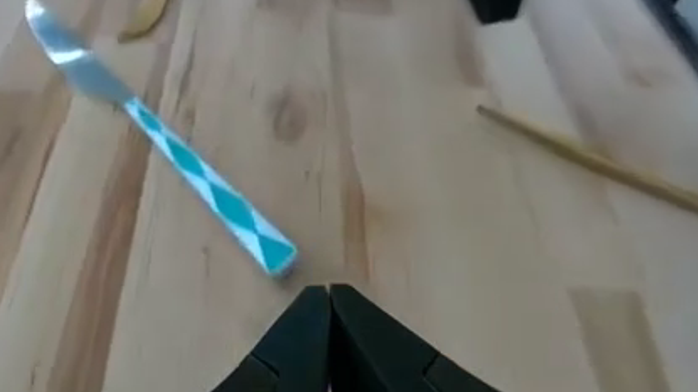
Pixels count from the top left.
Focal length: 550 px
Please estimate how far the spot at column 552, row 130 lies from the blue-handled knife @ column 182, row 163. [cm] I'd say 19.4 cm.
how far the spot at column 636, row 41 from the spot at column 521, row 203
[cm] Best guess: 18.0 cm.
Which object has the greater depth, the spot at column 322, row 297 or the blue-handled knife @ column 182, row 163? The blue-handled knife @ column 182, row 163 is the more distant one.
